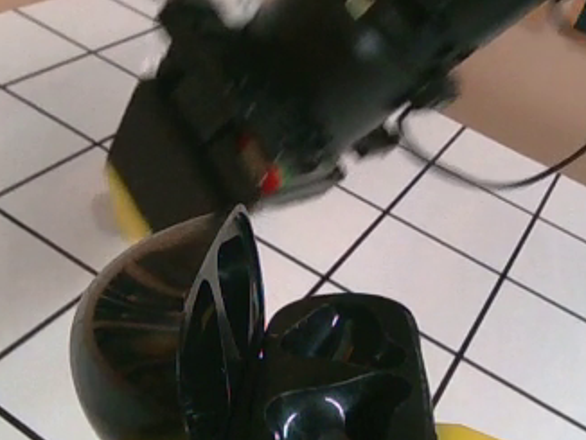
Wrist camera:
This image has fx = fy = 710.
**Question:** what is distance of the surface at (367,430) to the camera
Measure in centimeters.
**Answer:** About 8.1 cm from the camera.

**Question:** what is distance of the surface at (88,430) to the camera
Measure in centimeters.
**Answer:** About 35.3 cm from the camera.

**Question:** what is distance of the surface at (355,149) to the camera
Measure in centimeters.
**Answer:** About 26.4 cm from the camera.

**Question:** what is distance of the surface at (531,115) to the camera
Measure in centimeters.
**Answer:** About 72.0 cm from the camera.

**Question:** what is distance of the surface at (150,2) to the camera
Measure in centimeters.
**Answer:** About 74.2 cm from the camera.

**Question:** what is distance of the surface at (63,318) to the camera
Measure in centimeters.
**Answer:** About 40.2 cm from the camera.

